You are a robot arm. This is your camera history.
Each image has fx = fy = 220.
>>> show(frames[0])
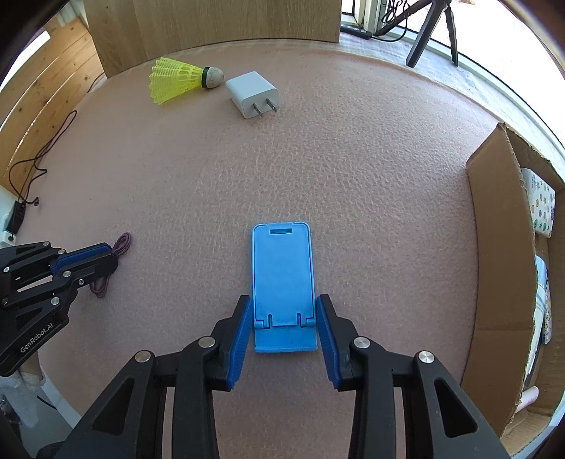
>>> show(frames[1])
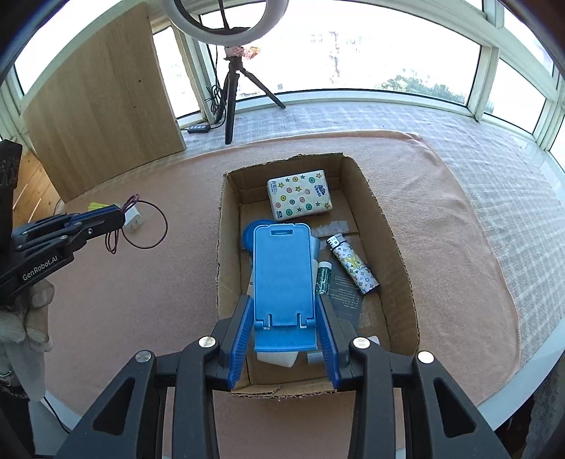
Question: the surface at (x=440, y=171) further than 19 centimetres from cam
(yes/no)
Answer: yes

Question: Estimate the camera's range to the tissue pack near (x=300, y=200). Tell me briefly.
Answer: About 26.5 centimetres.

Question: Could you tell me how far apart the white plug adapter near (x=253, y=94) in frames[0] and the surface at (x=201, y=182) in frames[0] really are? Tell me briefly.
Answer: Roughly 8.8 centimetres in a straight line.

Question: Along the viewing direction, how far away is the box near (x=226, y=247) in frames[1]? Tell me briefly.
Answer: Its depth is about 23.0 centimetres.

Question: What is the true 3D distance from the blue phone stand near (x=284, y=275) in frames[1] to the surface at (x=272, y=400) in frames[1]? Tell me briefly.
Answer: Around 15.9 centimetres, point to point.

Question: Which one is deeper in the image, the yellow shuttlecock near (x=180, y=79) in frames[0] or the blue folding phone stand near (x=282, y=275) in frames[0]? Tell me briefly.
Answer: The yellow shuttlecock is farther.

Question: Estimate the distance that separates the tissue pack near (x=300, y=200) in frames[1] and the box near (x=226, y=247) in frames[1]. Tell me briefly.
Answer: Close to 10.7 centimetres.

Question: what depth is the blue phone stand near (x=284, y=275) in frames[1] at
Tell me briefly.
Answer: 12.6 centimetres from the camera.

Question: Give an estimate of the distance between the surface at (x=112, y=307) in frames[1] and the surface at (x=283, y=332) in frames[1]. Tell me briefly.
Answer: I'd say 31.2 centimetres.

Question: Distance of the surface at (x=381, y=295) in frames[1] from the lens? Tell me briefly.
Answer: The camera is 22.1 centimetres from the surface at (x=381, y=295) in frames[1].

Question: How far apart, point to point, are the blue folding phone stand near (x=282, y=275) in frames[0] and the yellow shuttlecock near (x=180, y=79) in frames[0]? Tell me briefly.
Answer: Somewhere around 22.9 centimetres.

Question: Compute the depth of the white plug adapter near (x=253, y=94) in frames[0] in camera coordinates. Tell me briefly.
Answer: It's 15.1 centimetres away.

